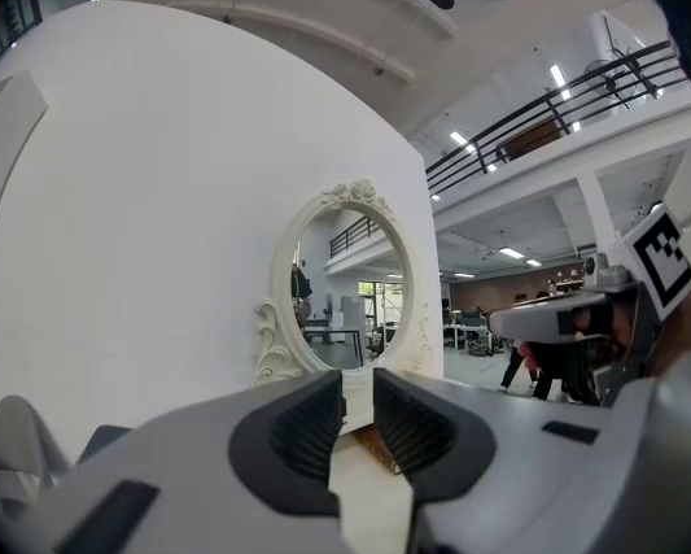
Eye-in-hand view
If you measured straight from pixel (398, 120) to pixel (449, 309) with a ruler, what would you get?
[A] 5.537 m
[B] 3.342 m
[C] 2.017 m
[D] 1.217 m
A
Determine whether pixel (267, 321) is located at a distance greater than 0.9 m from the camera.
[A] Yes
[B] No
B
Is pixel (520, 249) nearer to the camera than pixel (319, 353), or the other way round?
[A] pixel (520, 249)
[B] pixel (319, 353)
B
I'd like the distance from the camera to pixel (449, 309).
[A] 3.825 m
[B] 2.546 m
[C] 8.633 m
[D] 5.747 m
D
Which is closest to the camera between pixel (418, 221) and pixel (398, 120)?
[A] pixel (418, 221)
[B] pixel (398, 120)
A
